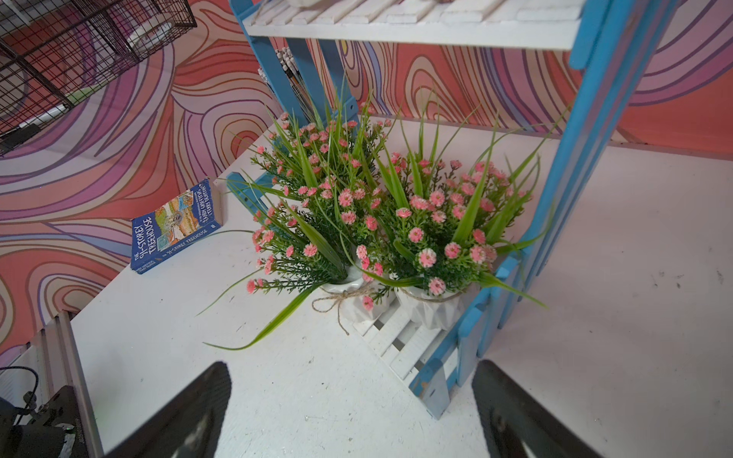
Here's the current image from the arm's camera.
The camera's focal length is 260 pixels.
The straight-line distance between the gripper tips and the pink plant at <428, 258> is 0.090 meters.
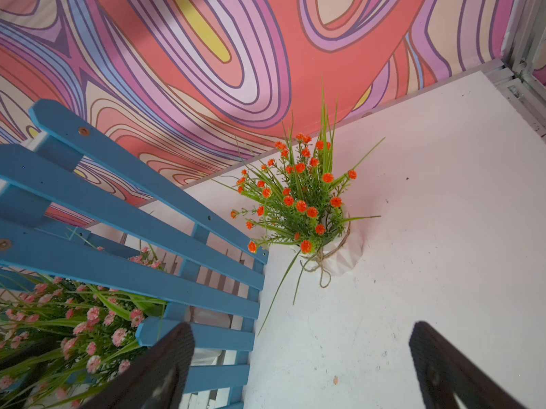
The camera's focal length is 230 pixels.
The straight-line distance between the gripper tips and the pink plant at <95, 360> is 0.245 meters.
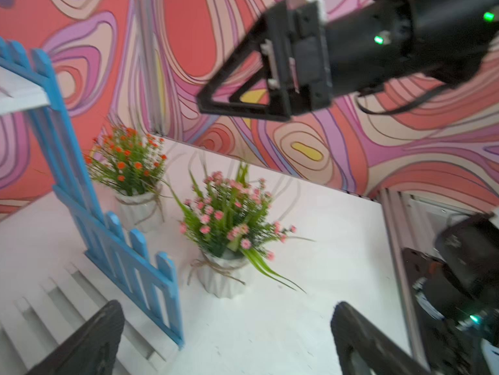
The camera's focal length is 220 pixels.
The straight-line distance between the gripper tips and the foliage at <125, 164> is 0.313 meters.
